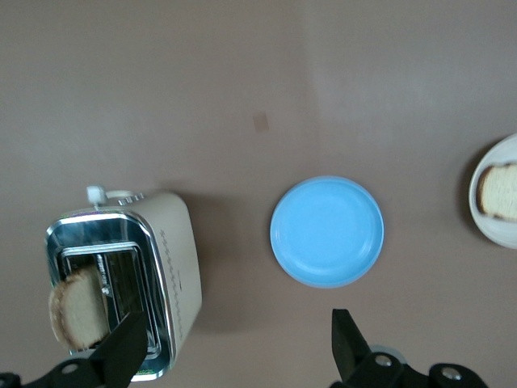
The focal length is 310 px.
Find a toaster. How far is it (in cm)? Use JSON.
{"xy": [137, 240], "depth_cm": 40.3}
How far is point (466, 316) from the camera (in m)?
0.588
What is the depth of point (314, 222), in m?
0.567
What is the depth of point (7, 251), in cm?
61.1
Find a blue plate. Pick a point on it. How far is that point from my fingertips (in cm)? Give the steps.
Where the fingertips would meet: pixel (241, 315), depth ≈ 16.4 cm
Blue plate: pixel (327, 226), depth ≈ 56.7 cm
Forward = object depth - fingertip depth = 56.7 - 16.4 = 40.3 cm
Right of the fingertips ≈ 13.1 cm
Down from the fingertips ≈ -0.9 cm
Straight-line distance = √(forward² + right² + down²) = √(40.3² + 13.1² + (-0.9)²) = 42.4 cm
